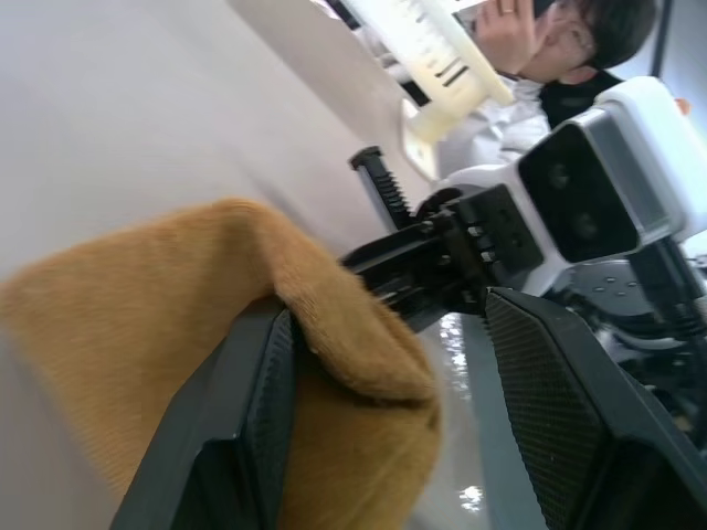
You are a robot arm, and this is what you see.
Input: If I'm looking through this camera, how far away is the point at [101, 422]?
Output: Around 0.082m.
Input: Verify: the point at [503, 254] has smaller depth from the camera than the point at [602, 49]. Yes or no?
Output: yes
Input: Which is farther from the spot the photo was taken from, the point at [260, 359] or the point at [304, 342]?
Output: The point at [304, 342] is deeper.
Input: Distance from camera to the point at [360, 507]: does it exceed 0.04m? Yes or no?
Output: yes
Input: Give me the direct distance from the point at [45, 361] to the point at [602, 49].
Output: About 1.036m, straight-line.
Input: In this photo, does the point at [45, 361] lie less than 0.04m from the point the shot was taken from? Yes or no?
Output: no
